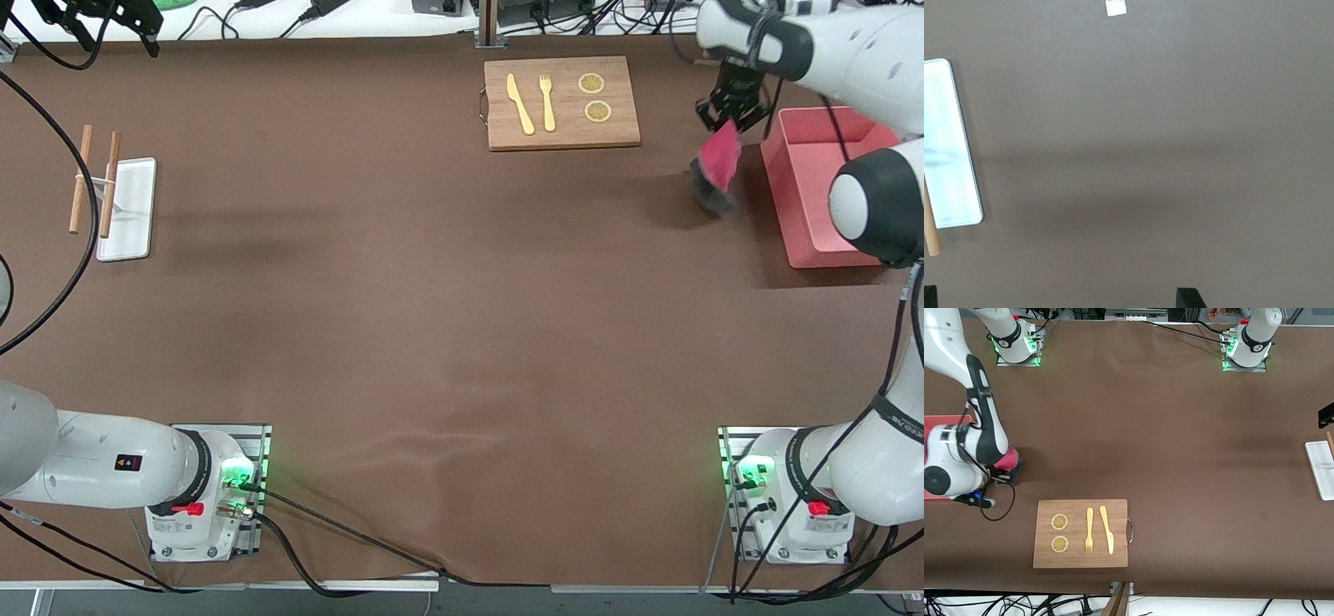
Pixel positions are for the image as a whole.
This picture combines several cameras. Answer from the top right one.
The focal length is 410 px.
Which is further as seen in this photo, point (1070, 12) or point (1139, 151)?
point (1139, 151)

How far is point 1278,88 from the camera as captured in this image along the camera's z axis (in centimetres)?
54.8

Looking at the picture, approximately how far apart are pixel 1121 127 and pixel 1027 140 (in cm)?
13.1

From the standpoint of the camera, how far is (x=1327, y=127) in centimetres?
56.1

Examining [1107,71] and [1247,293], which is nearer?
[1107,71]

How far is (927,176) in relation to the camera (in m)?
0.551

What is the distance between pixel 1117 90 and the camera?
54.1 cm

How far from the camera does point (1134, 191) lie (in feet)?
1.880

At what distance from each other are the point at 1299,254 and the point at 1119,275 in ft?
0.837

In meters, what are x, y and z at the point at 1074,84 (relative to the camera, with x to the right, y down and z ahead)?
(-0.073, -0.093, 0.537)

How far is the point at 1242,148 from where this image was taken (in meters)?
0.564

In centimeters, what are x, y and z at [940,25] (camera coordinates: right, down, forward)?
(-25.2, -17.3, 51.3)

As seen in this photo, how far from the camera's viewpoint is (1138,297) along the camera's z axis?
0.610 m

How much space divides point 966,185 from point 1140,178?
0.247 m

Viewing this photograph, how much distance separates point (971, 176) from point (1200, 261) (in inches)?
13.77

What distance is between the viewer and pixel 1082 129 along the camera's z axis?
55.1 centimetres

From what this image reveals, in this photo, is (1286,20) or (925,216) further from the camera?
(1286,20)

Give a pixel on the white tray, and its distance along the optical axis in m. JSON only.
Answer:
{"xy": [944, 148], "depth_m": 0.545}
